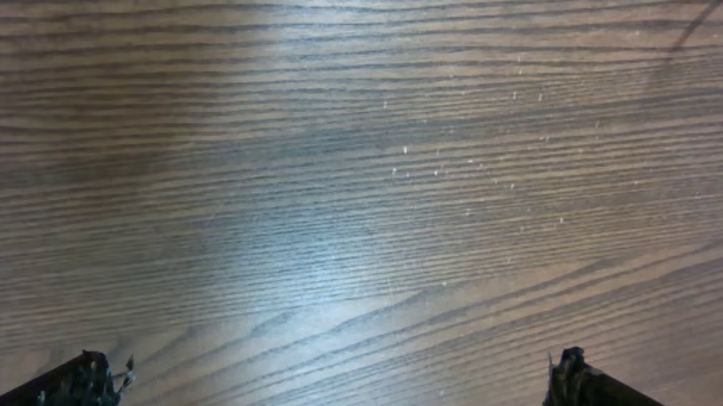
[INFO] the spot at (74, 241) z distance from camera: 18.7 centimeters.
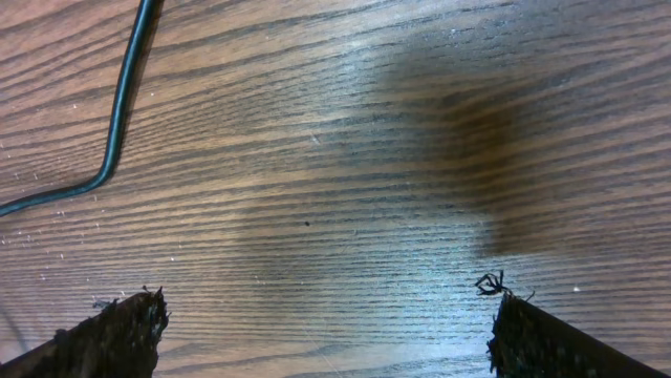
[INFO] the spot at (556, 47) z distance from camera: 9.2 centimeters.
